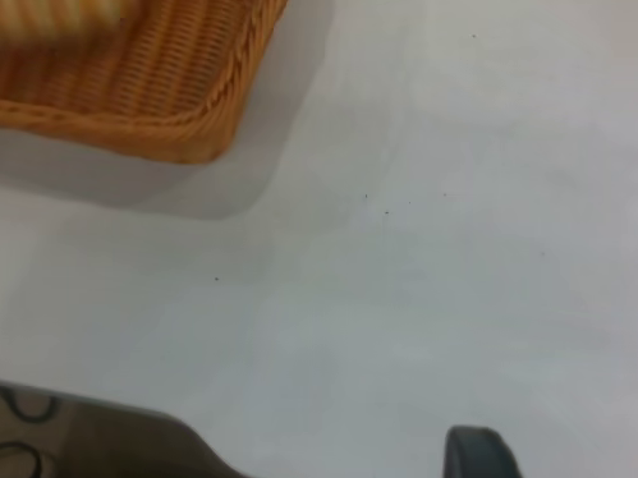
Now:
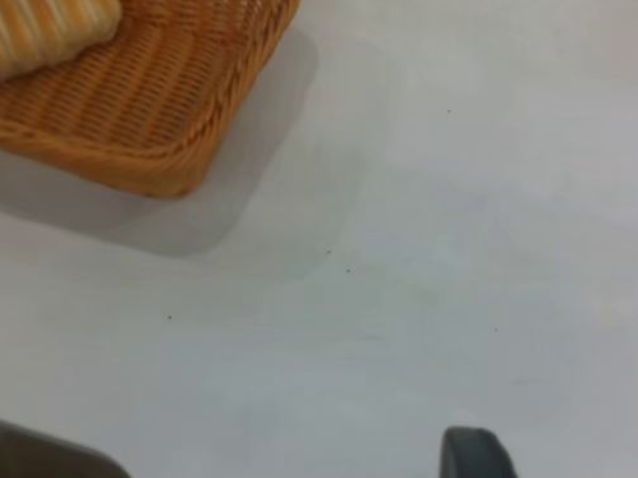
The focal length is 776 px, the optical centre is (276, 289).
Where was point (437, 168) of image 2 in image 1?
[468, 96]
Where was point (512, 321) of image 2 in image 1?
[558, 243]
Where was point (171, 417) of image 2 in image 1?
[230, 374]
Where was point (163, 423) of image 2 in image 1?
[222, 381]
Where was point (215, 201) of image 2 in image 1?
[247, 159]
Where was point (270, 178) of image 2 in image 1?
[299, 129]
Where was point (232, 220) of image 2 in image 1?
[266, 176]
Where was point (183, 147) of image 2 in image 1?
[208, 109]
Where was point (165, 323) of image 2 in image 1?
[213, 285]
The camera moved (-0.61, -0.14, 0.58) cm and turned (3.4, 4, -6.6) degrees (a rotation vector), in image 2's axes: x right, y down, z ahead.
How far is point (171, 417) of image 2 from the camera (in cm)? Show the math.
In image 1: (230, 374)
Lens distortion: small
With the camera's turn undone = (230, 374) rotated by (-3.4, -4, 6.6) degrees = (163, 413)
Disparity in x = 163 - 171 = -8 px, too small to triangulate
Depth by eye ≈ 42.7 cm
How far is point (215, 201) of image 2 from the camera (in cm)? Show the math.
In image 1: (247, 159)
Lens distortion: small
With the camera's turn undone = (247, 159) rotated by (-3.4, -4, 6.6) degrees = (206, 200)
Disparity in x = 206 - 215 = -9 px, too small to triangulate
Depth by eye ≈ 48.7 cm
